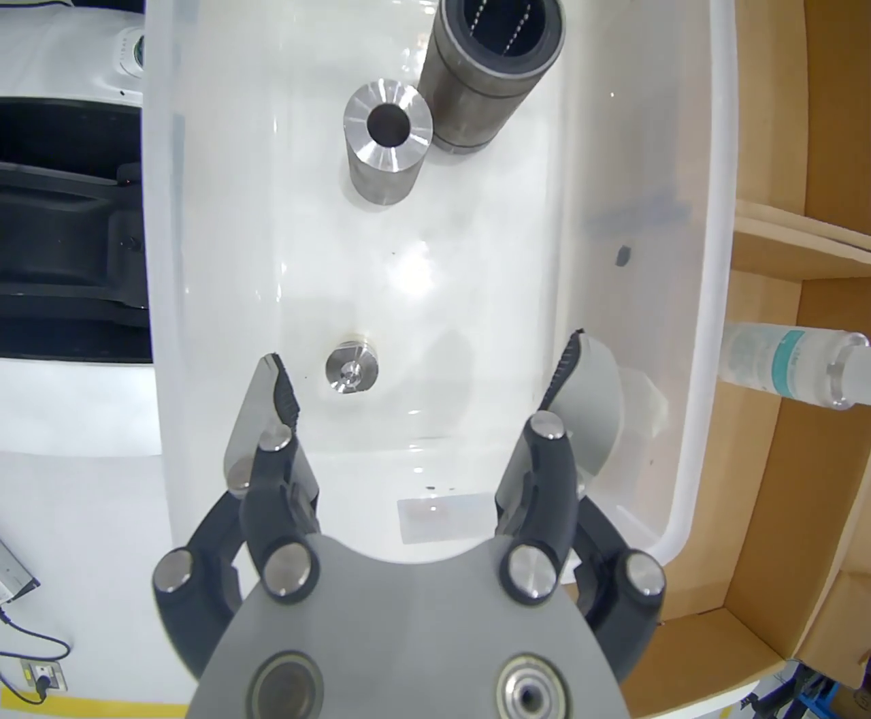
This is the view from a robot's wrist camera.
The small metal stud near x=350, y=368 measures 26 mm across.
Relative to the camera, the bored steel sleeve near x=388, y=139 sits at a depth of 142 mm.
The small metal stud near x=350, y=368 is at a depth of 158 mm.
